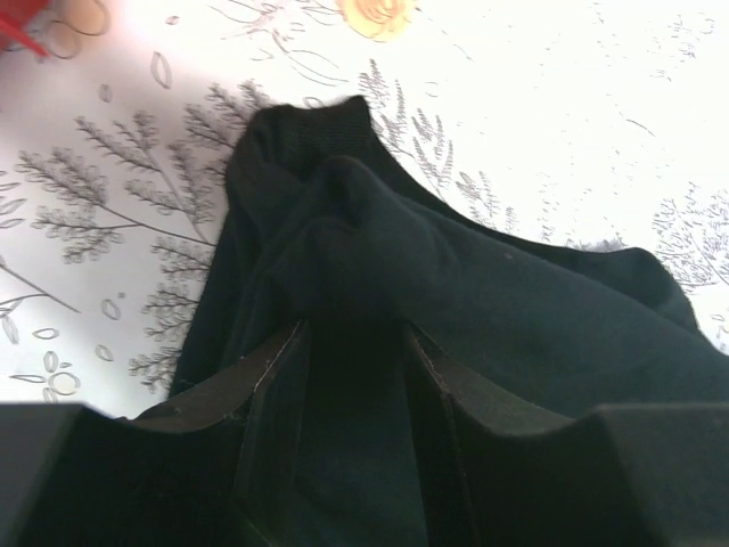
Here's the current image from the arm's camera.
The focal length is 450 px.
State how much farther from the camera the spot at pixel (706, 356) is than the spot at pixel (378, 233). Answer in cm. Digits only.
4.7
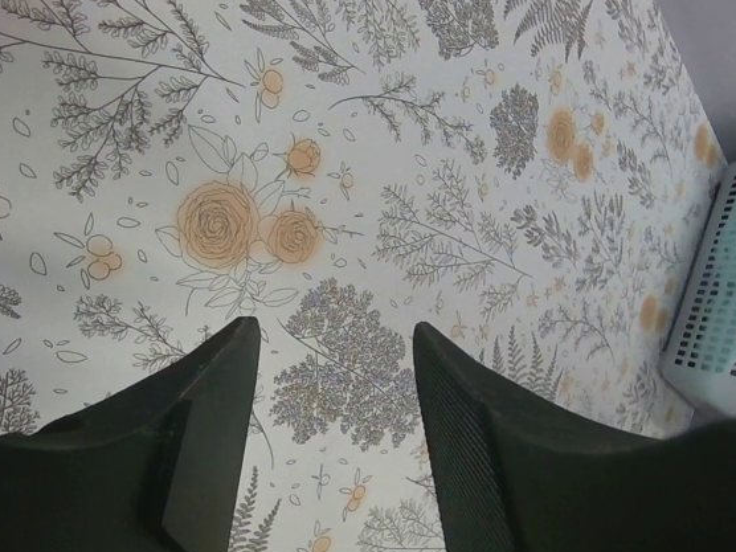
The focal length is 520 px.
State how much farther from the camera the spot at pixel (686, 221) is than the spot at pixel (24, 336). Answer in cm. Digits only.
41.0
